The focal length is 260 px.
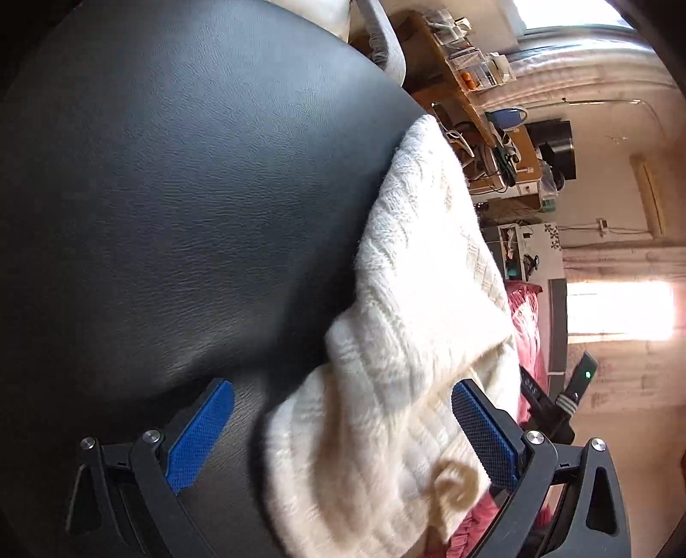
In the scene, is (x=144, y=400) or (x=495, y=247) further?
(x=495, y=247)

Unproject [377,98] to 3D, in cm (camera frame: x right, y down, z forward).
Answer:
(4.2, -24.3, 24.9)

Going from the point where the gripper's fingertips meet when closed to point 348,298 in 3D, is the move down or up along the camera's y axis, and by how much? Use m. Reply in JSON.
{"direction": "up", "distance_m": 0.036}

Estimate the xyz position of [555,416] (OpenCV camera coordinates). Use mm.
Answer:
(245, 135, 208)

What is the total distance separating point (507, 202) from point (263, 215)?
2.778 meters

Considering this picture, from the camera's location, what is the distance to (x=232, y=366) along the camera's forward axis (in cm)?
12.1

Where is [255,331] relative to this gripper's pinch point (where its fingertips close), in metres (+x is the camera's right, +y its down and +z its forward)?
(-0.045, -0.018, 0.002)

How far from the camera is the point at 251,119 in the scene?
0.438 ft

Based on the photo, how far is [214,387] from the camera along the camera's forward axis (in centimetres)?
9.8

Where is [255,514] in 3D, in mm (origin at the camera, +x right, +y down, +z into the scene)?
(-52, 128, 113)

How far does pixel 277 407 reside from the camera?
5.34 inches

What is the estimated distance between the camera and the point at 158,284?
97 millimetres

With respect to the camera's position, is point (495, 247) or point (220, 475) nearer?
point (220, 475)

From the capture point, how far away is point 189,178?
10.7 cm

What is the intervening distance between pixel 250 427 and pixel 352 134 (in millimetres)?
240

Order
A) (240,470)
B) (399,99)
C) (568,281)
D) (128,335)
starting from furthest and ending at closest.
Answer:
1. (568,281)
2. (399,99)
3. (240,470)
4. (128,335)

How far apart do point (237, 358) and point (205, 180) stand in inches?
3.70

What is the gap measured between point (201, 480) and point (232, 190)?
0.154 m

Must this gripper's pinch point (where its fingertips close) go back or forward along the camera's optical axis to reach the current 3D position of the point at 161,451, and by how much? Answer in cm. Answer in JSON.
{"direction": "back", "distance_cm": 7.2}

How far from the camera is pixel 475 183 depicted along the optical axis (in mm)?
1508

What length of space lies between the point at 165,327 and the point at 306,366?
0.084 m

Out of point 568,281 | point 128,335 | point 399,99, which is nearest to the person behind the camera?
point 128,335

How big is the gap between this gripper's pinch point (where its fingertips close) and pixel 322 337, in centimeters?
3.8

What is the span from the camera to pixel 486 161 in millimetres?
1215

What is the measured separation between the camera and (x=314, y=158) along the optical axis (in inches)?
6.73

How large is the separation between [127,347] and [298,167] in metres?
0.147

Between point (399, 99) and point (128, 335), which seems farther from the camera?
point (399, 99)
